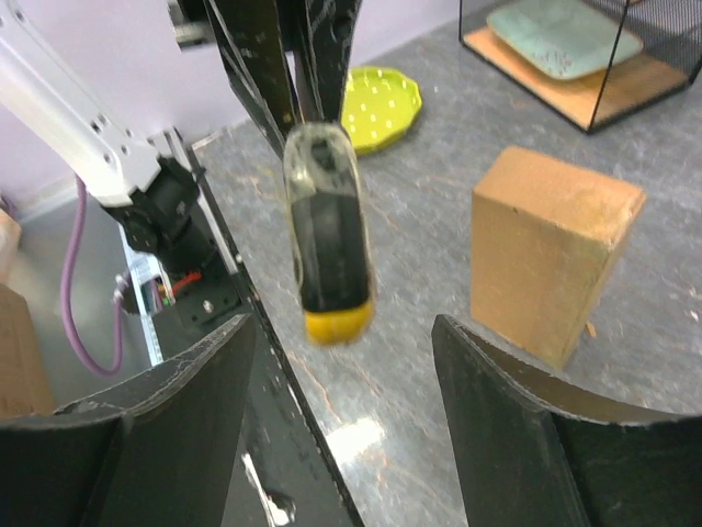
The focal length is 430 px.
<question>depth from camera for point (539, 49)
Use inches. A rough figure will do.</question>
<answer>24 inches from the camera.</answer>
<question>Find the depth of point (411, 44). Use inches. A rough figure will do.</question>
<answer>Looks like 29 inches.</answer>
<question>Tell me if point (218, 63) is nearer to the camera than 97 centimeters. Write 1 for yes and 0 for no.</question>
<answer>1</answer>
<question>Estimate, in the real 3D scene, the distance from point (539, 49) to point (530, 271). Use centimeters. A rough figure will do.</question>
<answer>About 46 centimeters apart.</answer>
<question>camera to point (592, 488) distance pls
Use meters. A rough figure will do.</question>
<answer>Roughly 0.06 meters.</answer>
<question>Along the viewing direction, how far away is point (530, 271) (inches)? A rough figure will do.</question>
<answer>It's 12 inches away.</answer>
